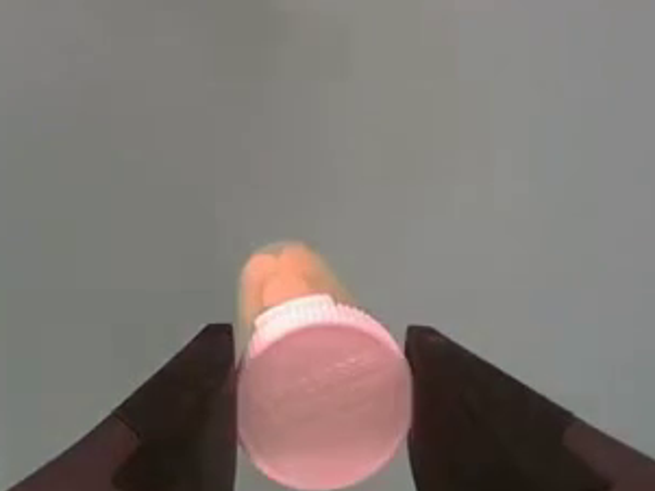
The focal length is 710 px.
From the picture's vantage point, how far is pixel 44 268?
12.83 inches

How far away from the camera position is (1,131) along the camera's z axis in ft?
1.10

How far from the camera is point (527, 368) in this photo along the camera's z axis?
1.056 ft

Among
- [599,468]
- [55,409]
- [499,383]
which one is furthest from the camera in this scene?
[55,409]

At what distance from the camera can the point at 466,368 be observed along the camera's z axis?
0.296 ft

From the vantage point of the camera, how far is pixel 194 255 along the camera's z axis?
327 millimetres

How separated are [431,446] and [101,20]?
0.31 meters

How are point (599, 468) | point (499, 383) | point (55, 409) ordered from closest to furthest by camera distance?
point (599, 468) < point (499, 383) < point (55, 409)

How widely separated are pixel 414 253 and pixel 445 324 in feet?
0.12

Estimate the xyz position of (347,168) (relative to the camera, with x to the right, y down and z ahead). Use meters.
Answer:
(0.008, -0.036, 0.334)

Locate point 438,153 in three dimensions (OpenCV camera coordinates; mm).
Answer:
(51, -43, 336)

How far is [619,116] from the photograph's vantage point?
1.112ft

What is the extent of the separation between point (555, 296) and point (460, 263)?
0.145 ft

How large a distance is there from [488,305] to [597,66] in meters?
0.12

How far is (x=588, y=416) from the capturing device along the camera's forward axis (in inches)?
12.56

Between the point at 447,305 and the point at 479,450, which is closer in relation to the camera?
the point at 479,450

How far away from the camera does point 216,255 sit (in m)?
0.33

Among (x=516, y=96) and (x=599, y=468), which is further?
(x=516, y=96)

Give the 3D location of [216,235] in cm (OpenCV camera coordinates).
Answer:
(-5.3, -0.5, 32.9)

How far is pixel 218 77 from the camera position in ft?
1.11

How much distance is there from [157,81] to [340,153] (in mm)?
96

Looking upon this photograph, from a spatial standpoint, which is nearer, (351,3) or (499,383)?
(499,383)

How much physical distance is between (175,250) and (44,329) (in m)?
0.07
